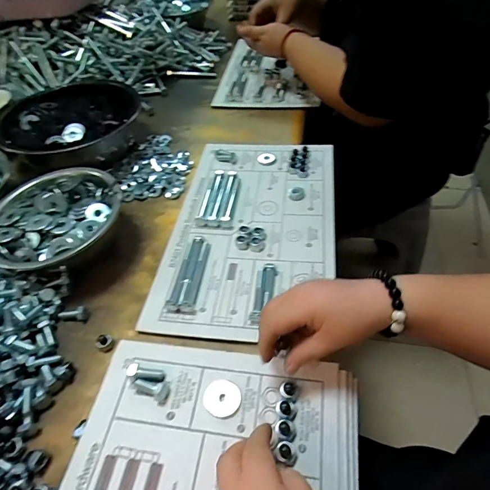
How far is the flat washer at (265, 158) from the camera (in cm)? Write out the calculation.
Opposite edges: (257, 159), (276, 159)
Physical size ≈ 3.3 cm
Size in the image = 276 - 257 = 19 px
Focal length ≈ 360 px
Depth = focal length * physical size / size in the image = 360 * 3.3 / 19 = 62.5 cm
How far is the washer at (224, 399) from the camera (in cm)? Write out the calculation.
Opposite edges: (222, 379), (222, 419)
Physical size ≈ 3.7 cm
Size in the image = 419 - 379 = 40 px
Depth = focal length * physical size / size in the image = 360 * 3.7 / 40 = 33.3 cm
